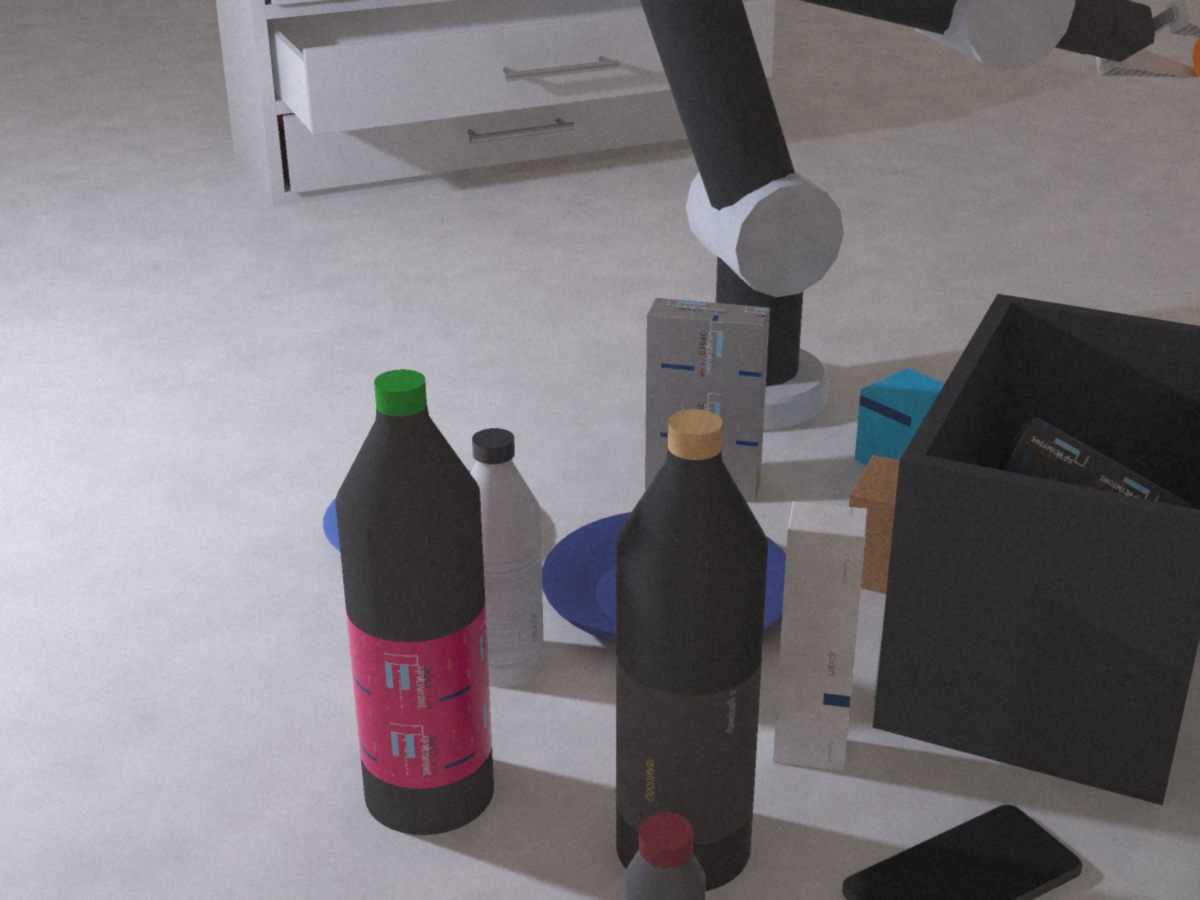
The estimated depth of the phone located at (972,863) from the camera is 39.1 in.
Measured point to point, pixel (1196,680) and the box located at (818,633) are 13.2 in apart.
Straight-line distance, the phone located at (972,863) to the bottle located at (690,652): 10.1 in.
The bottle located at (690,652) lies at roughly 35.2 in from the camera.
The distance from the camera to the box located at (818,633) is 40.7 in.
From pixel (431,152) to pixel (811,41) it is 38.8 in.
Going straight from pixel (698,800) to pixel (63,656) covers 21.2 in.
Depth-wise, pixel (63,656) exceeds pixel (698,800) by 10.1 in.
